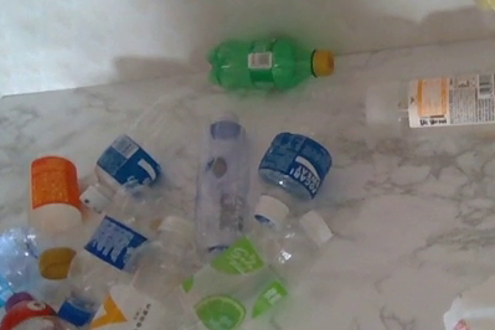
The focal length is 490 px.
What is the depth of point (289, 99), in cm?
60.4
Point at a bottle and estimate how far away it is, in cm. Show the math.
Pixel: (266, 65)
Edges: (271, 39), (271, 88)
Size in the image = 88 − 39 = 49 px
Physical size ≈ 5.8 cm
Depth = focal length × physical size / size in the image = 490 × 5.8 / 49 = 58.0 cm
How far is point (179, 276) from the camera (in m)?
0.489
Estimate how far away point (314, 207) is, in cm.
50.5
